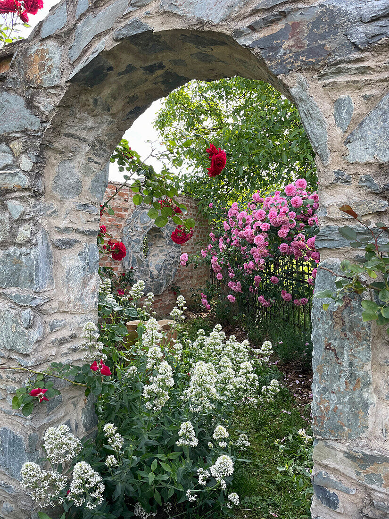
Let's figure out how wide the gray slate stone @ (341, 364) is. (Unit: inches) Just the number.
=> 8.4
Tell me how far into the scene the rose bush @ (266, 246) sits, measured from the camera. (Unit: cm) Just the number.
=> 368.0
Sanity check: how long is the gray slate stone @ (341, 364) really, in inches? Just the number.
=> 27.2
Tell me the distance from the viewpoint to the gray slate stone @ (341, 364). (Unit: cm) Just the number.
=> 157.0
